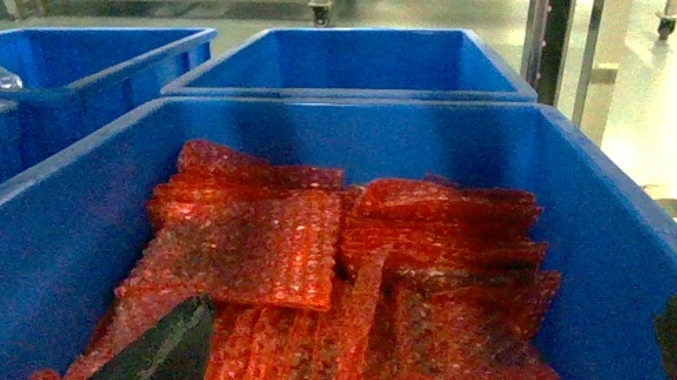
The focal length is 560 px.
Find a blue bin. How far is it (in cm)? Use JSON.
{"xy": [305, 50], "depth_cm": 92.0}
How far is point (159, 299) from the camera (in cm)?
32.9
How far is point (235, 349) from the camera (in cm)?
29.1
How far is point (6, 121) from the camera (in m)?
0.472
